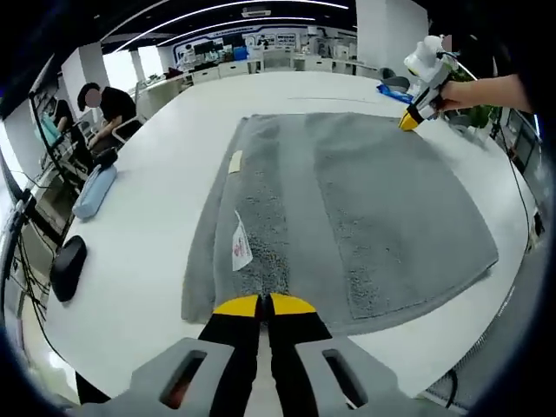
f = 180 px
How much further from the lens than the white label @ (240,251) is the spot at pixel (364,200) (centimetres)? The distance from the camera to the spot at pixel (364,200) exceeds that to the white label @ (240,251) by 2.5 centimeters.
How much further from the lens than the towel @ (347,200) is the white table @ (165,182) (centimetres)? The distance from the camera to the white table @ (165,182) exceeds that to the towel @ (347,200) by 5.9 centimeters.
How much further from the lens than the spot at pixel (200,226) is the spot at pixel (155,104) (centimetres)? The distance from the camera to the spot at pixel (155,104) exceeds that to the spot at pixel (200,226) by 202.0 centimeters.
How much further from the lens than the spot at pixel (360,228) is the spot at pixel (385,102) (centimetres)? The distance from the camera to the spot at pixel (385,102) exceeds that to the spot at pixel (360,228) by 28.6 centimeters.
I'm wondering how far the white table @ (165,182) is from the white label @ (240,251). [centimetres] A string stretched from the white label @ (240,251) to the white table @ (165,182) would measure 16.4 centimeters.
